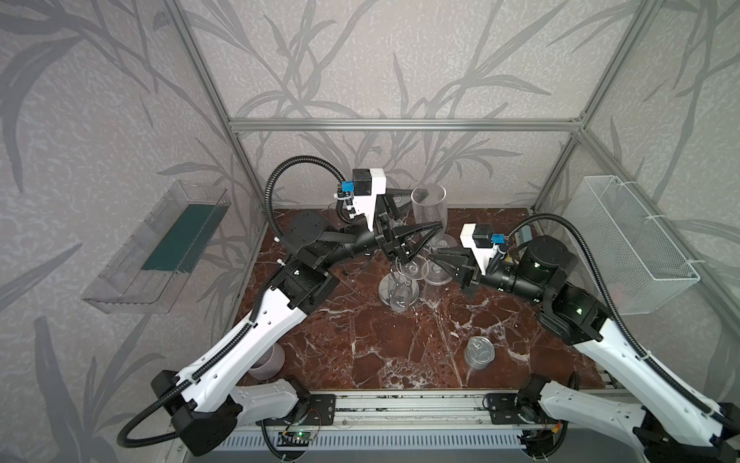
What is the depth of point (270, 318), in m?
0.423
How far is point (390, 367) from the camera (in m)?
0.825
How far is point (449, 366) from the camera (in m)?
0.827
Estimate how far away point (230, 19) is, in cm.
75.4
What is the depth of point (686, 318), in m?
0.655
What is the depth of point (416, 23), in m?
0.767
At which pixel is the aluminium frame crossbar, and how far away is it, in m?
(234, 125), 0.959 m
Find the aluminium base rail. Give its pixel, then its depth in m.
(400, 422), 0.742 m
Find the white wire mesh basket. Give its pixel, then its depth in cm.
(643, 267), 61.6 cm
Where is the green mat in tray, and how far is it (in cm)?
(188, 237), 65.4 cm
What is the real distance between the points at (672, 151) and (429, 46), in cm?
67.4
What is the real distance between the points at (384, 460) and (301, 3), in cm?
117.3
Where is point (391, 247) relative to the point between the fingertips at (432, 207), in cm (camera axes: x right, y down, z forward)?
-6.8, 6.3, -3.5
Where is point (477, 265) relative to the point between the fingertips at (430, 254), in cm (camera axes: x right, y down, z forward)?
6.9, 1.4, -7.6
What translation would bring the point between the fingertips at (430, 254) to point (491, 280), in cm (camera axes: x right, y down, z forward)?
9.8, 4.1, -5.9
